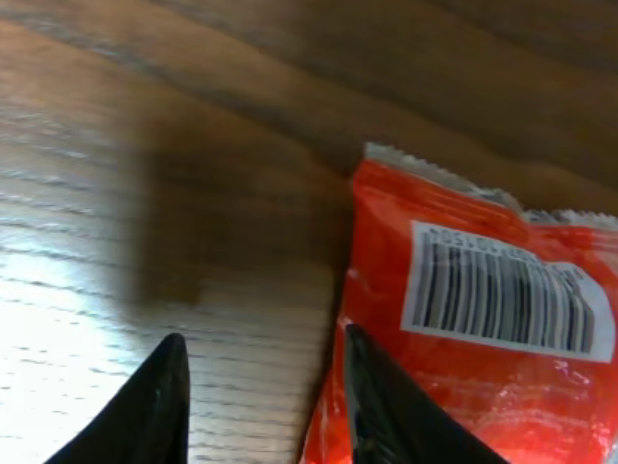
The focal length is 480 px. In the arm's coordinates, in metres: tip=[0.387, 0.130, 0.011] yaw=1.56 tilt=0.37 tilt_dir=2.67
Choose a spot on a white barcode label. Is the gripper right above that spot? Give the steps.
White barcode label: at (499, 299)
Going straight down, the gripper lands at: (239, 334)
Offset right in the image ≈ 0.054 m
Offset up in the image ≈ 0.012 m
Image right, in the arm's axes = (cos(yaw), sin(yaw)) = (cos(1.56), sin(1.56)) = (0.011, 1.000)
Image up, in the arm's axes = (-sin(yaw), cos(yaw)) = (-1.000, 0.011)
Move = offset right · image right + offset up · image up = 0.054 · (0.011, 1.000) + 0.012 · (-1.000, 0.011) = (-0.011, 0.054) m
Goal = tip + move = (0.387, 0.130) + (-0.011, 0.054) = (0.376, 0.184) m
Distance to move = √((-0.011)² + 0.054²) = 0.055 m
Lined up (within 0.02 m)? 0.055 ≥ 0.02, so no
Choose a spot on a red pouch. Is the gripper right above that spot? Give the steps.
Red pouch: at (548, 315)
Going straight down, the gripper lands at: (239, 334)
Offset right in the image ≈ 0.066 m
Offset up in the image ≈ 0.008 m
Image right, in the arm's axes = (cos(yaw), sin(yaw)) = (cos(1.56), sin(1.56)) = (0.011, 1.000)
Image up, in the arm's axes = (-sin(yaw), cos(yaw)) = (-1.000, 0.011)
Move = offset right · image right + offset up · image up = 0.066 · (0.011, 1.000) + 0.008 · (-1.000, 0.011) = (-0.007, 0.066) m
Goal = tip + move = (0.387, 0.130) + (-0.007, 0.066) = (0.380, 0.196) m
Distance to move = √((-0.007)² + 0.066²) = 0.066 m
Lined up (within 0.02 m)? 0.066 ≥ 0.02, so no
